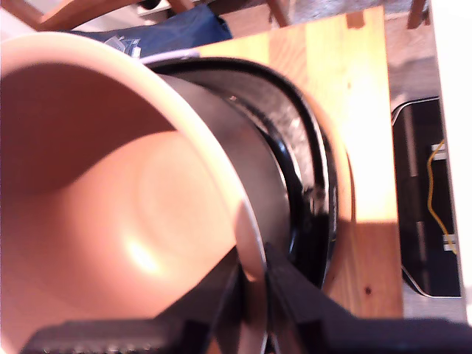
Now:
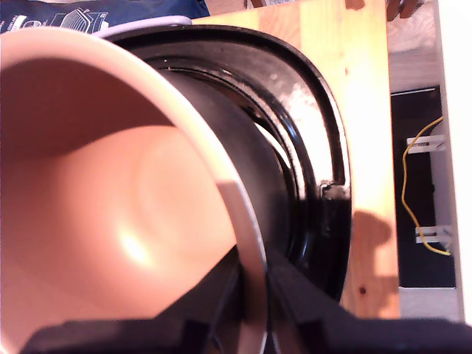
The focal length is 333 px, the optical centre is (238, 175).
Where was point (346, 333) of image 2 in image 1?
on the gripper
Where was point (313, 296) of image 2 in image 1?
on the gripper
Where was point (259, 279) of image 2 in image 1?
moved
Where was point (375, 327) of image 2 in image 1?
on the gripper
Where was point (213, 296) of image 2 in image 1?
on the gripper
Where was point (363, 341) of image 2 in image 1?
on the gripper
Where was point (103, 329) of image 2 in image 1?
on the gripper
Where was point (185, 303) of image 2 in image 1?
on the gripper
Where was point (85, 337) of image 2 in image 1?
on the gripper
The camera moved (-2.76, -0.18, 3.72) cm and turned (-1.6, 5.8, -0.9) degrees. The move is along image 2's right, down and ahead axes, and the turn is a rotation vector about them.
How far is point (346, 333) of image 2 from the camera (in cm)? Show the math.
Match in image 1: it moves with the camera, so can't triangulate
Estimated depth ≈ 5.5 cm
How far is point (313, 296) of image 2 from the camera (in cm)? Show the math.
Match in image 1: it moves with the camera, so can't triangulate
Estimated depth ≈ 8.8 cm
